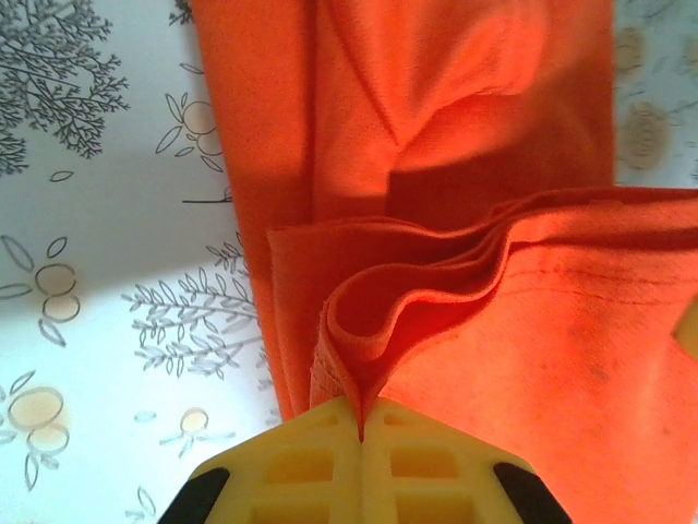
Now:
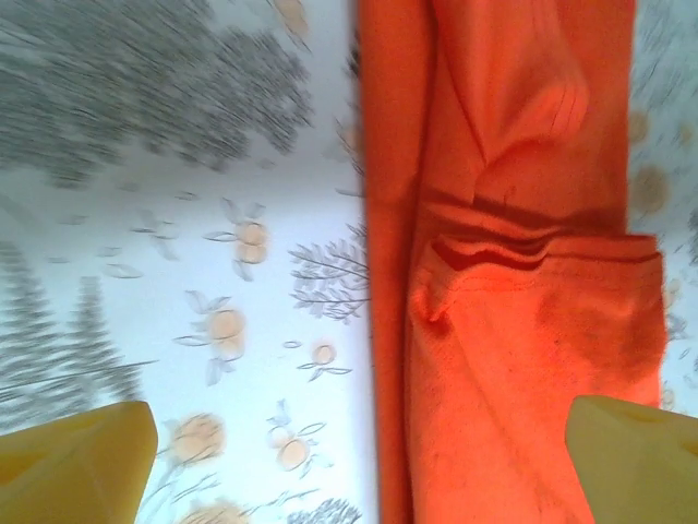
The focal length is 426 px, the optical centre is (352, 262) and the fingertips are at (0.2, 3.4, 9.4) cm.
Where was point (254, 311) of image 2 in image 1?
[77, 384]
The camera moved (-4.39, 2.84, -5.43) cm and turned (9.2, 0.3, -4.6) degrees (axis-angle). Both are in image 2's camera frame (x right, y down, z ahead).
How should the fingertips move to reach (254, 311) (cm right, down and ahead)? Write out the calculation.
Same point in image 1: (77, 384)
Lens distortion: small
With the camera's turn undone = (77, 384) rotated by (-9.2, -0.3, 4.6) degrees = (45, 438)
Shift in x = 45 - 254 = -209 px
Pixels from centre = 45 - 352 = -307 px
Depth = (focal length * move right - pixels from centre * move ahead) / shift = (426 * (-4.39) - (-307) * (-5.43)) / (-209) = (-1870.14 - 1667.01) / (-209) = -3537.15 / (-209) = 16.9 cm
Right of the camera = (x - centre x) * depth / focal length = (254 - 352) * 16.9 / 426 = -3.9 cm
Down from the camera = (y - centre y) * depth / focal length = (311 - 262) * 16.9 / 426 = 1.9 cm
Offset = (right, down, depth) - fingertips = (-3.9, 1.9, 16.9) - (0.2, 3.4, 9.4) = (-4.1, -1.5, 7.5) cm
Would the fingertips close on that exact spot? no
